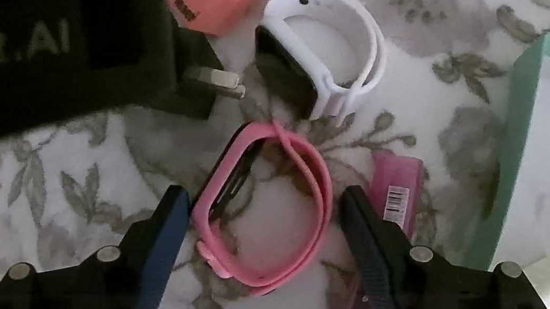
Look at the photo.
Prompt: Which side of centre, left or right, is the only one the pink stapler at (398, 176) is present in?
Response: right

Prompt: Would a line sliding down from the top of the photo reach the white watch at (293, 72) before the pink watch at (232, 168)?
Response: yes

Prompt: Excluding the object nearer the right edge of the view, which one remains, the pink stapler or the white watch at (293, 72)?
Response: the white watch

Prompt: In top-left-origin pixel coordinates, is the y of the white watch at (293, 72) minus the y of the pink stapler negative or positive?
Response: negative

